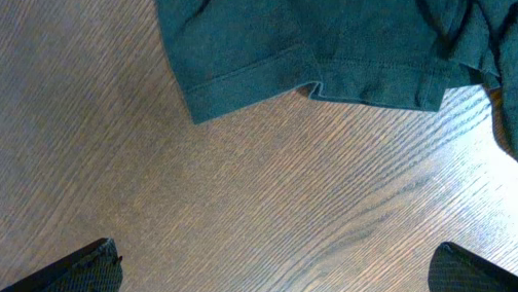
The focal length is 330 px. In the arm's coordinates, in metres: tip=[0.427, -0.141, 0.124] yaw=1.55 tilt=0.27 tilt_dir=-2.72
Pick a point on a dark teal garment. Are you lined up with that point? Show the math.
Dark teal garment: at (381, 28)
Going straight down, the gripper lands at: (298, 151)
Error right in the image ~ 0.048 m
Error up in the image ~ 0.077 m
Image right, in the arm's axes = (cos(yaw), sin(yaw)) = (cos(1.55), sin(1.55)) = (0.021, 1.000)
Image up, in the arm's axes = (-sin(yaw), cos(yaw)) = (-1.000, 0.021)
Move = error right * image right + error up * image up = 0.048 * (0.021, 1.000) + 0.077 * (-1.000, 0.021) = (-0.076, 0.050) m
Target = tip + move = (0.427, -0.141) + (-0.076, 0.050) = (0.351, -0.091) m
Length of the move = sqrt((-0.076)**2 + 0.050**2) = 0.091 m
Lined up (within 0.02 m)? 0.091 >= 0.02, so no
